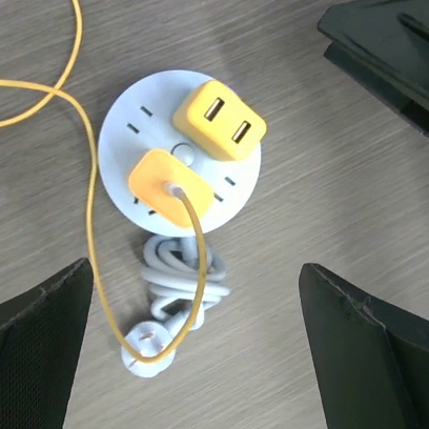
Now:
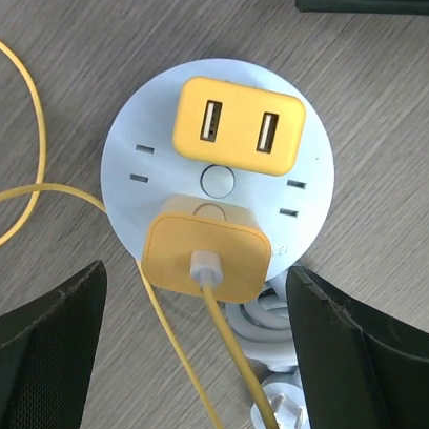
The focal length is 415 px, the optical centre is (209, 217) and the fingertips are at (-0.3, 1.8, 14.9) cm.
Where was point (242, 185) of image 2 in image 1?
[198, 164]
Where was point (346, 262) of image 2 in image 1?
[232, 256]
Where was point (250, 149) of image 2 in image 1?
[228, 136]
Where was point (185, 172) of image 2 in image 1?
[166, 139]
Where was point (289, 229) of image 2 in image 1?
[213, 208]
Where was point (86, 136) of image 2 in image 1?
[98, 84]
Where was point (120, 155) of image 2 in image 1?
[127, 107]
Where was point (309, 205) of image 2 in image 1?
[231, 198]
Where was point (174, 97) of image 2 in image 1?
[182, 87]
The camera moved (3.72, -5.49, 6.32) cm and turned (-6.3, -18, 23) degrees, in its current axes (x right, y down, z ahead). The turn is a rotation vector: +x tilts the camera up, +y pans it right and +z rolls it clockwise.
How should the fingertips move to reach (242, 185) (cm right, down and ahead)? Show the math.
Match in image 1: (198, 164)
Lens distortion: small
Without the rotation = (198, 164) rotated by (6.3, 18, -23) degrees = (298, 97)
Shift in y = 97 - 185 = -88 px
Pixels from centre = 97 - 217 = -120 px
Depth = (focal length * move down - pixels from centre * move ahead) / shift = (415 * (-5.49) - (-120) * 6.32) / (-88) = (-2278.35 - (-758.4)) / (-88) = -1519.95 / (-88) = 17.3 cm
Right of the camera = (x - centre x) * depth / focal length = (242 - 209) * 17.3 / 415 = 1.4 cm
Down from the camera = (y - centre y) * depth / focal length = (185 - 217) * 17.3 / 415 = -1.3 cm
From the fingertips = (right, down, depth) - fingertips = (1.4, -1.3, 17.3) - (-0.3, 1.8, 14.9) = (1.7, -3.1, 2.4) cm
Between the fingers? no
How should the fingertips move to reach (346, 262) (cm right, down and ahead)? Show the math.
Match in image 1: (232, 256)
Lens distortion: small
Without the rotation = (232, 256) rotated by (6.3, 18, -23) degrees = (371, 172)
Shift in y = 172 - 262 = -90 px
Pixels from centre = 172 - 217 = -45 px
Depth = (focal length * move down - pixels from centre * move ahead) / shift = (415 * (-5.49) - (-45) * 6.32) / (-90) = (-2278.35 - (-284.4)) / (-90) = -1993.95 / (-90) = 22.2 cm
Right of the camera = (x - centre x) * depth / focal length = (346 - 209) * 22.2 / 415 = 7.3 cm
Down from the camera = (y - centre y) * depth / focal length = (262 - 217) * 22.2 / 415 = 2.4 cm
From the fingertips = (right, down, depth) - fingertips = (7.3, 2.4, 22.2) - (-0.3, 1.8, 14.9) = (7.6, 0.6, 7.3) cm
Between the fingers? no
